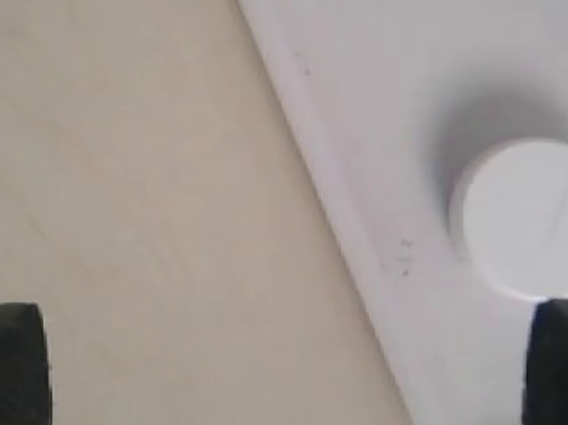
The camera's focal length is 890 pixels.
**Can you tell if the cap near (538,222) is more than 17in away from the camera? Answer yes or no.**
no

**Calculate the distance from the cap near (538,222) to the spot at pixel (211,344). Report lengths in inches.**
Roughly 3.3in in a straight line.

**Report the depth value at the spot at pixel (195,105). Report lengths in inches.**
Estimated at 8.9in.

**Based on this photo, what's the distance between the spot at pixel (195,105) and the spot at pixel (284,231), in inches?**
Looks like 1.6in.

